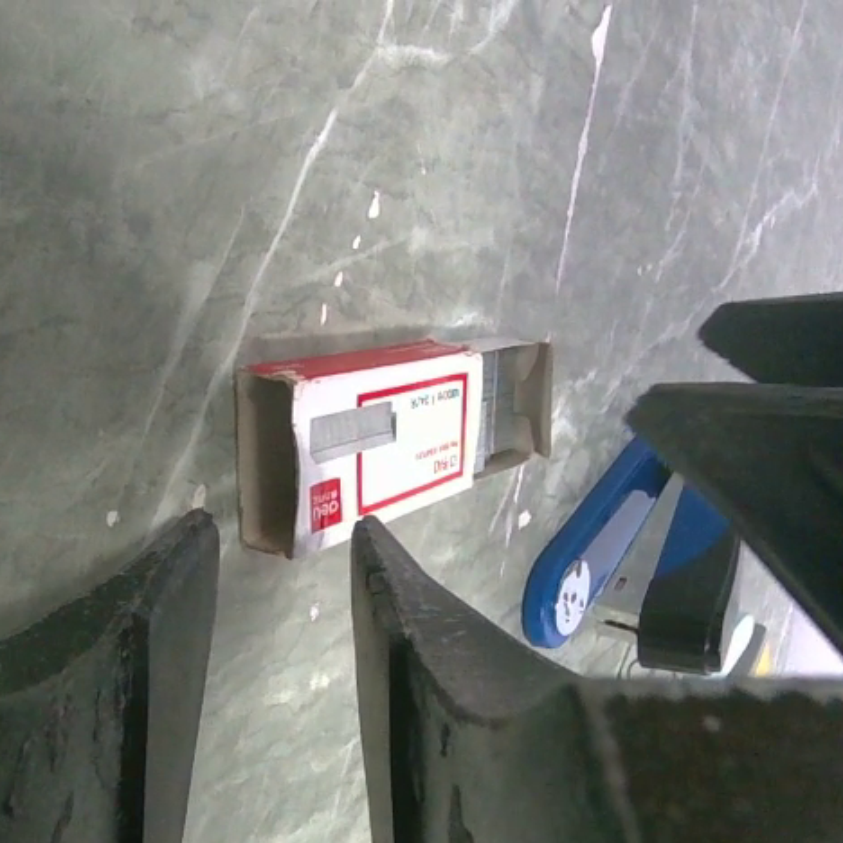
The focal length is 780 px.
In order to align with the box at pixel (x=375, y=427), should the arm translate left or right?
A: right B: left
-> A
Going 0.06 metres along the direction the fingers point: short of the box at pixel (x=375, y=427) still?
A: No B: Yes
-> A
